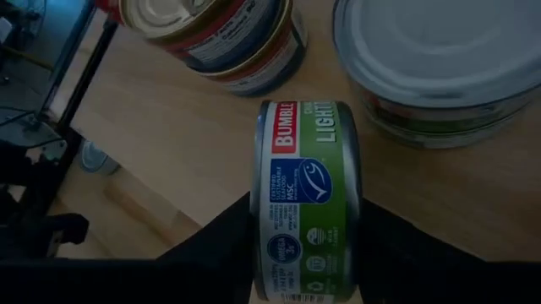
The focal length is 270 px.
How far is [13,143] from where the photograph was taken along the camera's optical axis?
0.49m

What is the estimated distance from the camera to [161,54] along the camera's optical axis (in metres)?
0.26

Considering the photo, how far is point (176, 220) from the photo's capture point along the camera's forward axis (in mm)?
395

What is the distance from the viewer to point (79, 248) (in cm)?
47.6

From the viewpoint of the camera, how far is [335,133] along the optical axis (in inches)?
3.25

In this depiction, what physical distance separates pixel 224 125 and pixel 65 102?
21.75 inches

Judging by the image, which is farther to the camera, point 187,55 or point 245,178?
point 245,178

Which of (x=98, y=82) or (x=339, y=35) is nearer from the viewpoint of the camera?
(x=339, y=35)

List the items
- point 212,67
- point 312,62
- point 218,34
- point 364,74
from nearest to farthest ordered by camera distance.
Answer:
1. point 364,74
2. point 218,34
3. point 212,67
4. point 312,62

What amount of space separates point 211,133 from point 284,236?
151mm

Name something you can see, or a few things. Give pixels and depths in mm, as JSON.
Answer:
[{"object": "green-labelled tin", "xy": [308, 194], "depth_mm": 76}]

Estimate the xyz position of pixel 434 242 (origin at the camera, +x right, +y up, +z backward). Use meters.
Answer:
(0.038, -0.021, -0.064)

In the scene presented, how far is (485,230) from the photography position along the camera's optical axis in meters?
0.13

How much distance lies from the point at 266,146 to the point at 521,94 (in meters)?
0.09

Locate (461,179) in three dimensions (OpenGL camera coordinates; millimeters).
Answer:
(94, -13, -136)

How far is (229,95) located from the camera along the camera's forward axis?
0.21 m

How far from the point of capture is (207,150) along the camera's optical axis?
21.1 centimetres

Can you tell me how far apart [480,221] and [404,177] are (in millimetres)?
38
